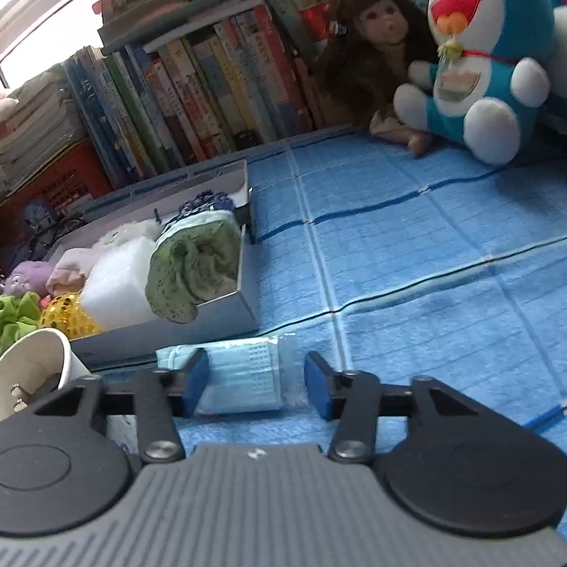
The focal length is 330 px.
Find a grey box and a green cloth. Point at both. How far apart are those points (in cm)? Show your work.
Grey box: pixel (235, 305), depth ~ 19.1 cm
Green cloth: pixel (192, 266), depth ~ 20.3 cm
Gap across the image ~ 3.7 cm
Depth gap = 20.3 - 19.1 = 1.2 cm
Straight-line distance = sqrt(gap across the image**2 + depth gap**2) = sqrt(3.7**2 + 1.2**2) = 3.9 cm
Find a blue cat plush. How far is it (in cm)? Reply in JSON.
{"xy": [479, 78], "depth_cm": 20.1}
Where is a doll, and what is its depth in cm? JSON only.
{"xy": [366, 57], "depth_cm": 32.4}
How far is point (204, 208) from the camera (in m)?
0.297
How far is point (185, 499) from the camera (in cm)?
4.2
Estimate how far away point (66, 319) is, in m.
0.242
